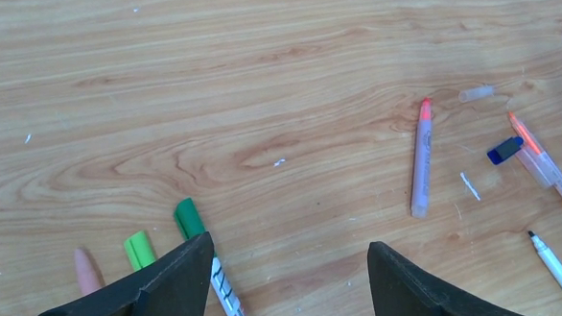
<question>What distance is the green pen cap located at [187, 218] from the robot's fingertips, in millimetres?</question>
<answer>That's about 108 millimetres.</answer>
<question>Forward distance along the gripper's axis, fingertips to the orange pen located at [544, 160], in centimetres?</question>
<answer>15.1 centimetres.</answer>
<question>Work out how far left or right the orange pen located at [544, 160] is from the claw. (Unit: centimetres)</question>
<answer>It comes to 21.3 centimetres to the right.</answer>
